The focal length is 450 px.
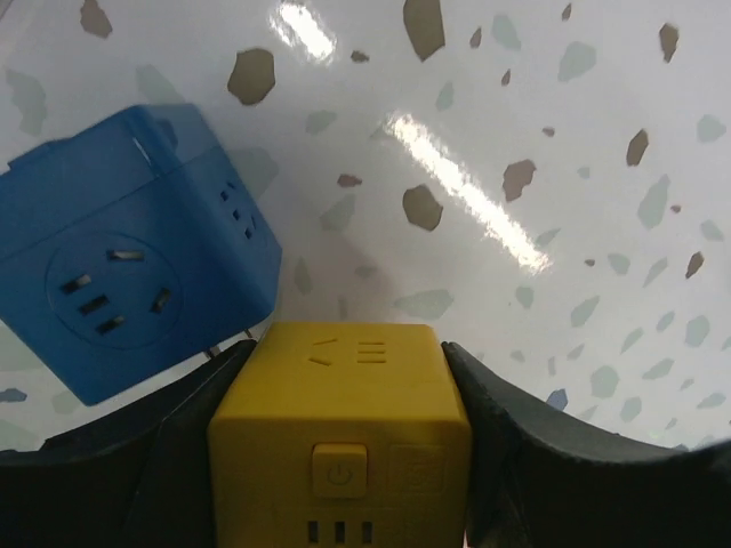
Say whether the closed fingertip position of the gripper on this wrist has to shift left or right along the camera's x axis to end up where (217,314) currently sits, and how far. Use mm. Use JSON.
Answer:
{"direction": "left", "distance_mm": 33}

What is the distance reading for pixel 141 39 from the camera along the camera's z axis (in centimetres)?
13.9

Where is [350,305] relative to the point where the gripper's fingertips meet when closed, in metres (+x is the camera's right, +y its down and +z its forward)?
(-0.001, -0.013, 0.034)

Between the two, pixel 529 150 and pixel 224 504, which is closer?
pixel 224 504

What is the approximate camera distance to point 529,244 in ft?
0.603

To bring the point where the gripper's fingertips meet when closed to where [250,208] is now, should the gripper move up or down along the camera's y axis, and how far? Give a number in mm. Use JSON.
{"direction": "up", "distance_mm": 48}

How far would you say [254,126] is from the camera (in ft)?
0.501

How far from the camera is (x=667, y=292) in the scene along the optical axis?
0.664 feet

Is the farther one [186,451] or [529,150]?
[529,150]

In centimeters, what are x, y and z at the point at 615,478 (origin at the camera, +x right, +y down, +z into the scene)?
(2.4, 2.0, 4.4)

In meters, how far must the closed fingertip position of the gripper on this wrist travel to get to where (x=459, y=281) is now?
0.062

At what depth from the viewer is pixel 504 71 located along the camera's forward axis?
6.20 inches

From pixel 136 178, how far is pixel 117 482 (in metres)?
0.066

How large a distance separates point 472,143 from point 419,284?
2.31 inches

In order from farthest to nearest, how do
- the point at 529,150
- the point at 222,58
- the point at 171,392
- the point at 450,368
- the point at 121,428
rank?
the point at 529,150
the point at 222,58
the point at 450,368
the point at 171,392
the point at 121,428

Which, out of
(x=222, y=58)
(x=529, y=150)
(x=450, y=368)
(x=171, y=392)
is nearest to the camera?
(x=171, y=392)

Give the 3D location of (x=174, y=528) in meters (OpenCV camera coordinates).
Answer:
(-0.037, 0.047, 0.082)

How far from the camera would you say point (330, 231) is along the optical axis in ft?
0.558

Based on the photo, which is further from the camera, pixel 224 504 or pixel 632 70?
pixel 632 70

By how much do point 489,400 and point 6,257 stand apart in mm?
113

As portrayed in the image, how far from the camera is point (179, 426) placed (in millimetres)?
85

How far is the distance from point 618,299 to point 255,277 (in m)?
0.164

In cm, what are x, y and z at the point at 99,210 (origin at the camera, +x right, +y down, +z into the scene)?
(-6.3, -1.6, 10.2)

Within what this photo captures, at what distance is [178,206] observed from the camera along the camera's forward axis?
0.105 m

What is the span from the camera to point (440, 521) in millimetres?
97

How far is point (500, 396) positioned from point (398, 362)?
0.101ft
